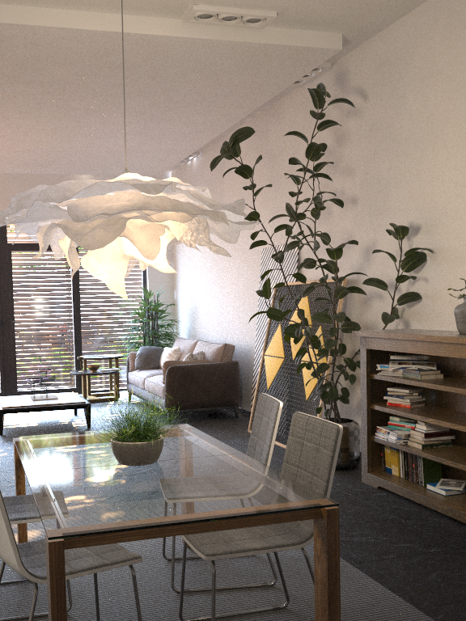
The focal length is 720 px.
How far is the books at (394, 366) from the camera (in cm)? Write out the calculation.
Edges: (376, 368), (416, 364)
Physical span ≈ 29.3 cm
Span in the image = √((416 − 376)² + (368 − 364)²) = 40 px
Depth = focal length × physical span ÷ span in the image = 720 × 29.3 ÷ 40 = 527.4 cm
